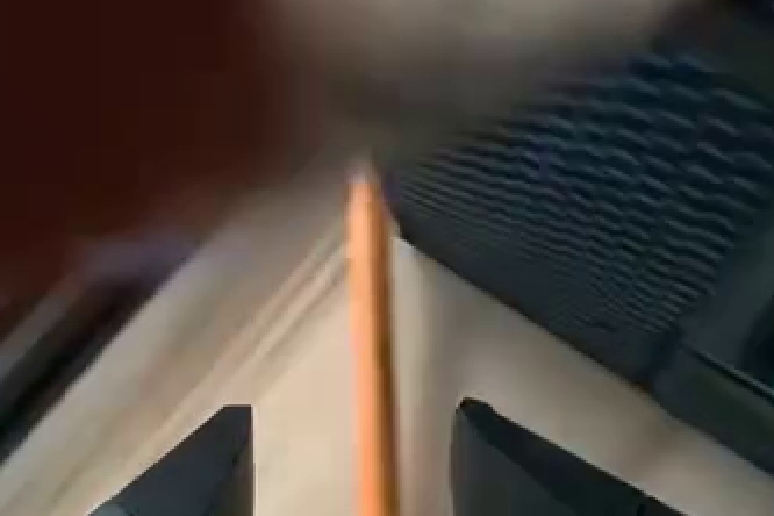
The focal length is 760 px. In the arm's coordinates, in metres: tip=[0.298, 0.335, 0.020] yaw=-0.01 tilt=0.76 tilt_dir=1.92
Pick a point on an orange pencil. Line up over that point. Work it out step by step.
Orange pencil: at (368, 242)
Where the gripper would land: (389, 461)
Error right in the picture ≈ -0.001 m
Error up in the picture ≈ 0.039 m
Picture right, in the arm's axes = (cos(yaw), sin(yaw)) = (cos(-0.01), sin(-0.01)) = (1.000, -0.010)
Picture up, in the arm's axes = (-sin(yaw), cos(yaw)) = (0.010, 1.000)
Move = error right × picture right + error up × picture up = -0.001 × (1.000, -0.010) + 0.039 × (0.010, 1.000) = (-0.001, 0.039) m
Goal = tip + move = (0.298, 0.335) + (-0.001, 0.039) = (0.297, 0.374) m
Length of the move = √((-0.001)² + 0.039²) = 0.039 m
Lined up to begin with (within 0.02 m)? 0.039 ≥ 0.02, so no
